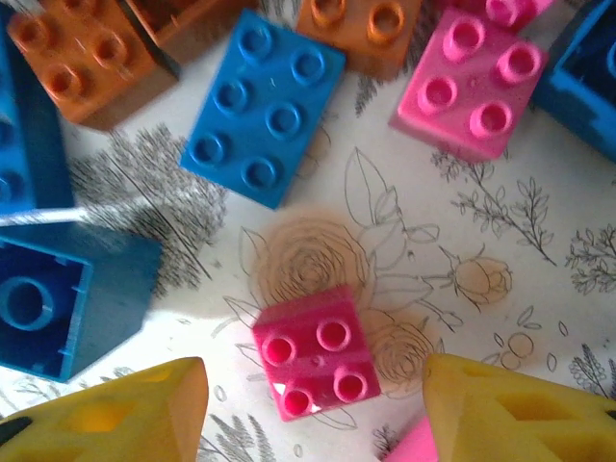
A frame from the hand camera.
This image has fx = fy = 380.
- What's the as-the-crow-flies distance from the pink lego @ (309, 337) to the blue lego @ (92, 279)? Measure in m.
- Approximately 0.058 metres.
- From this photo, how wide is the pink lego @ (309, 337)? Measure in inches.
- Somewhere near 1.2 inches.
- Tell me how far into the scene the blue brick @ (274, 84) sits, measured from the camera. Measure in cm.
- That's 10.4 centimetres.
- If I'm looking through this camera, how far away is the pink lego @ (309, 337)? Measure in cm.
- It's 10.8 centimetres away.
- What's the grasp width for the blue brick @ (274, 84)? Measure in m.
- Roughly 0.031 metres.
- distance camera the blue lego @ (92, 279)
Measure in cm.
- Looks like 8.9 centimetres.
